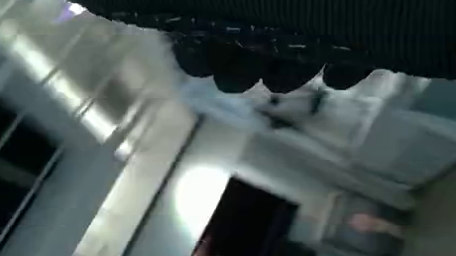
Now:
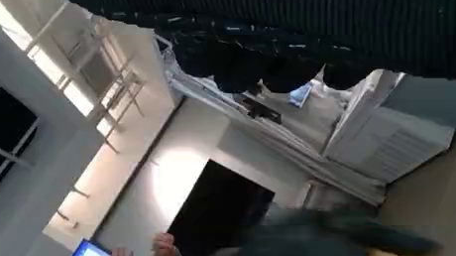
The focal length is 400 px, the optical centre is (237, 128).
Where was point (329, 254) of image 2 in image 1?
moved
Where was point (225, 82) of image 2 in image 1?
on the gripper
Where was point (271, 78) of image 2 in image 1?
on the gripper
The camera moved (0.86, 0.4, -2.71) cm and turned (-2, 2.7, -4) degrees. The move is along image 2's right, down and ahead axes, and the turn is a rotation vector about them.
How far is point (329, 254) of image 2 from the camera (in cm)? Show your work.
Same point in image 1: it moved, so can't triangulate
Depth: about 15.9 cm
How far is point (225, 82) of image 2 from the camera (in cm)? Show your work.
Same point in image 1: it moves with the camera, so can't triangulate
Depth: about 14.8 cm
